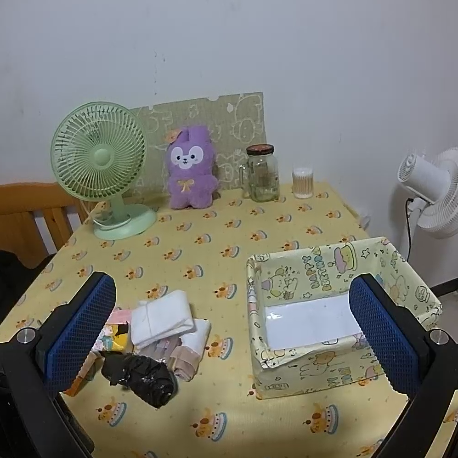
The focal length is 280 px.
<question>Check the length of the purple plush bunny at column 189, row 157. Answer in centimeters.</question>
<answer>22.3 centimeters</answer>
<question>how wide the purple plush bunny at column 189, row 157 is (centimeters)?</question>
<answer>11.9 centimeters</answer>
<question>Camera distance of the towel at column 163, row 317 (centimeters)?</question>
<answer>33.5 centimeters</answer>
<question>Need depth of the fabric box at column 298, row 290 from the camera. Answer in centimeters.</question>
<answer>36.3 centimeters</answer>
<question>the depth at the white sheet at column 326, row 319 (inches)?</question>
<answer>13.4 inches</answer>
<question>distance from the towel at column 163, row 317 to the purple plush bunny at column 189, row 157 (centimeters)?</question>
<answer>47.6 centimeters</answer>
